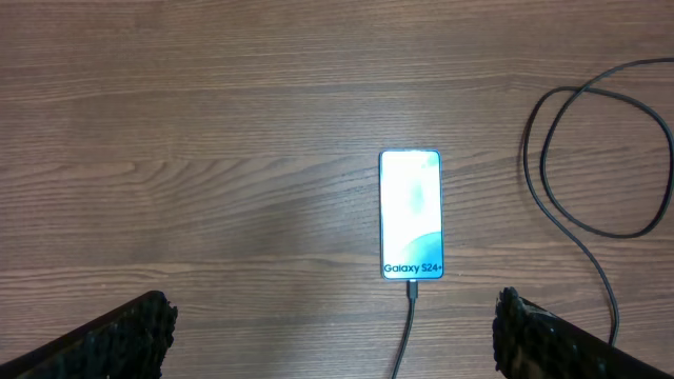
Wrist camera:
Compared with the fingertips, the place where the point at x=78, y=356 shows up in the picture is lower.
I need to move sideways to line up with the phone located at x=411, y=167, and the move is 4in to the right.
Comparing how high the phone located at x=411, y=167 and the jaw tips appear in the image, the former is higher.
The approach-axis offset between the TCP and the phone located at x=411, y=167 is 13in.
